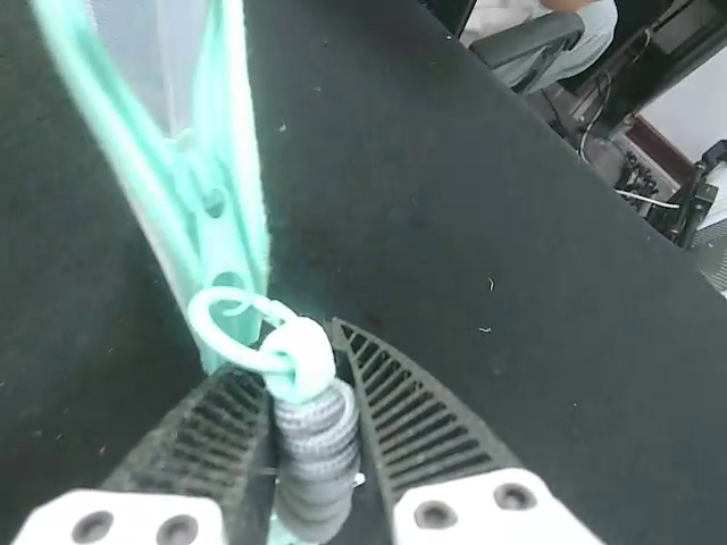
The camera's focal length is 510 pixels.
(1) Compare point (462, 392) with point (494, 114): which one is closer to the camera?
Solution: Point (462, 392)
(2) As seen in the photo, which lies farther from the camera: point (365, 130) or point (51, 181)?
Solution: Point (365, 130)
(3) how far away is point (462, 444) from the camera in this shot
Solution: Approximately 9.2 cm
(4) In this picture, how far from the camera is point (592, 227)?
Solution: Approximately 42.6 cm
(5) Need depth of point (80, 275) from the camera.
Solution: Approximately 27.5 cm
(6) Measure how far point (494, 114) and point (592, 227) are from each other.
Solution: Approximately 12.4 cm
